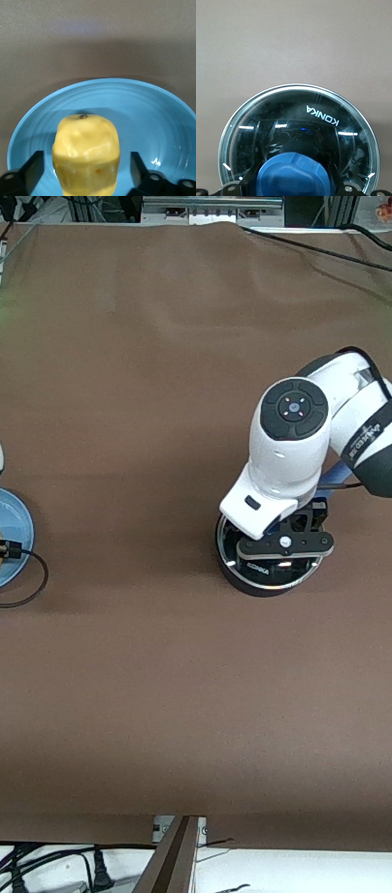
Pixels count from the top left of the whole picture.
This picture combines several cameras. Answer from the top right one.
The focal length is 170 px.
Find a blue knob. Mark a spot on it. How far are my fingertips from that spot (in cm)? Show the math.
Where the fingertips would meet: at (294, 171), depth: about 16.4 cm
Blue knob: at (295, 181), depth: about 12.3 cm
Ahead = object depth - fingertip depth = 12.3 - 16.4 = -4.1 cm
Right of the fingertips: about 0.3 cm
Down from the fingertips: about -0.8 cm
Distance = sqrt(ahead^2 + right^2 + down^2) = sqrt((-4.1)^2 + 0.3^2 + (-0.8)^2) = 4.2 cm
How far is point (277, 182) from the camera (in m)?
0.124
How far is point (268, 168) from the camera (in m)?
0.125
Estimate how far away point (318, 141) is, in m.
0.164
